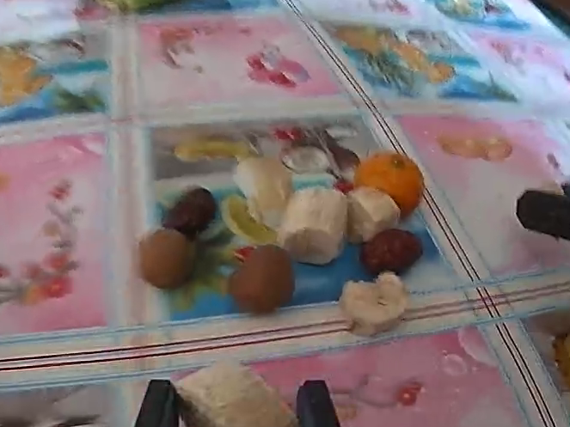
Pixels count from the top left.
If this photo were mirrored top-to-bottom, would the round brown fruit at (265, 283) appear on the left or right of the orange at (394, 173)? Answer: left
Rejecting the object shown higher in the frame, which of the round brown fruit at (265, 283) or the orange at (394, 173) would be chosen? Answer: the round brown fruit
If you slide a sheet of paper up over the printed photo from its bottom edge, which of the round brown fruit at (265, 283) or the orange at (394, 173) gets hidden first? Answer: the round brown fruit
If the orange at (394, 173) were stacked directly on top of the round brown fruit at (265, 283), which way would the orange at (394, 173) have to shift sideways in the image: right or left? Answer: left
